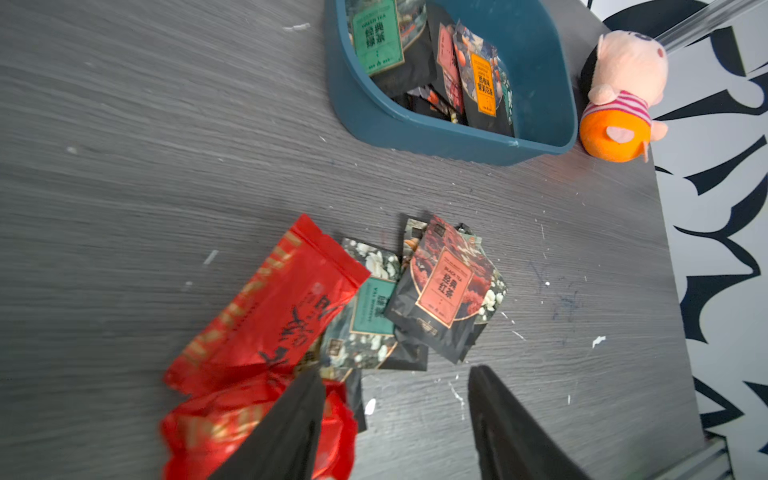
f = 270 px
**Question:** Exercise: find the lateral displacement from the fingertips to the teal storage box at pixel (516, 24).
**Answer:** Approximately 5.3 in right.

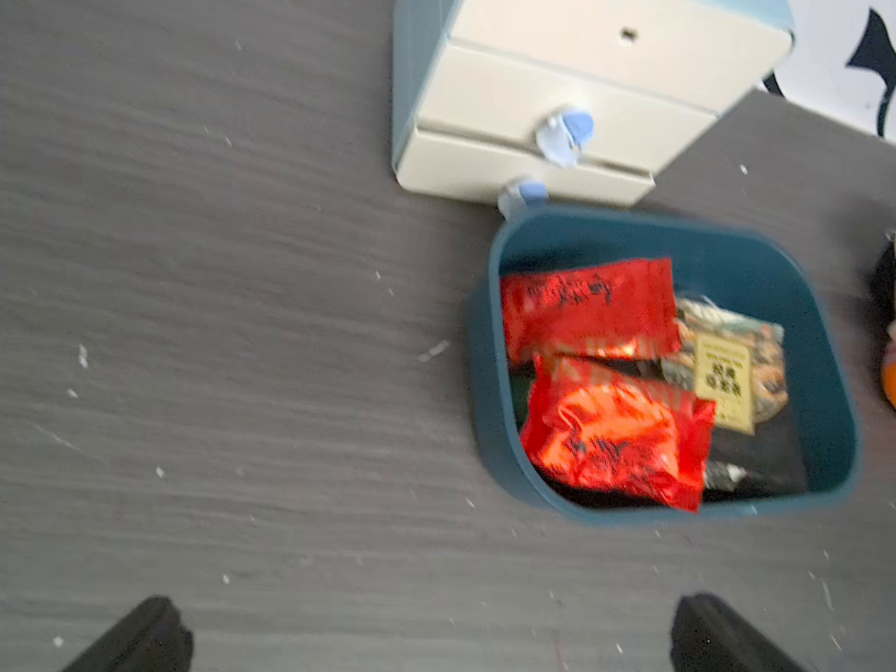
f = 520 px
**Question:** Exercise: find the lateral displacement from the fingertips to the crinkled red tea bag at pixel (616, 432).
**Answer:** Approximately 3.9 in right.

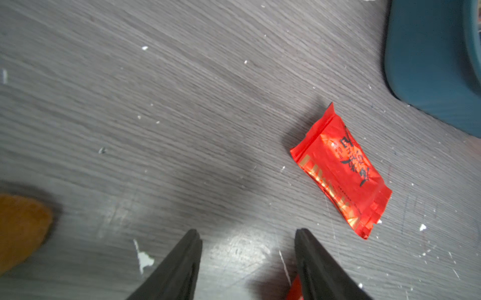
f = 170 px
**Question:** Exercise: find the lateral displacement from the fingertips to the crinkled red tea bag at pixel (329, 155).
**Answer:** Approximately 2.6 in right.

